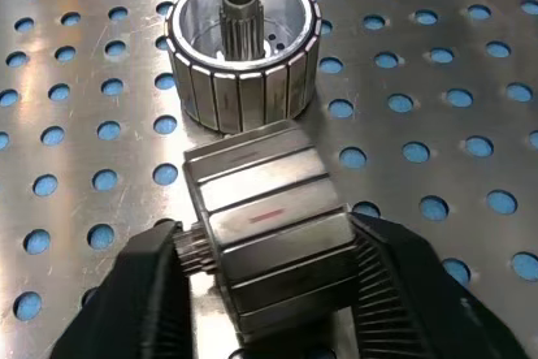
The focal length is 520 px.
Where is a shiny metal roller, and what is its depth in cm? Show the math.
Pixel: (243, 30)
Opposite edges: (168, 51), (317, 51)
Size in pixels = 317 − 168 = 149 px
True size ≈ 3.3 cm
Distance from the camera = focal length × true size ÷ size in pixels = 520 × 3.3 ÷ 149 = 11.5 cm
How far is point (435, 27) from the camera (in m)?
0.143
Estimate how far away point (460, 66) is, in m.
0.134
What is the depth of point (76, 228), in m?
0.118
